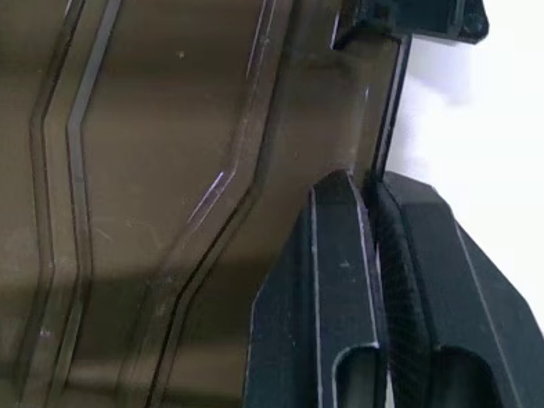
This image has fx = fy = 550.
Question: Does the spot at [317, 60] lie farther from the camera than the spot at [414, 399]? Return a boolean.
Answer: true

Question: Does the spot at [486, 64] lie farther from the camera than the spot at [161, 336]? Return a boolean.
Answer: true

Question: Does the spot at [486, 163] lie farther from the camera than the spot at [188, 205]? Return a boolean.
Answer: true

Question: Tell me if the spot at [223, 22] is nearer to the camera than 40mm. Return a boolean.
Answer: false

Question: Distance, the spot at [188, 205] to the spot at [486, 163]? Tell me briefly.
Answer: The estimated distance from the spot at [486, 163] to the spot at [188, 205] is 69mm.

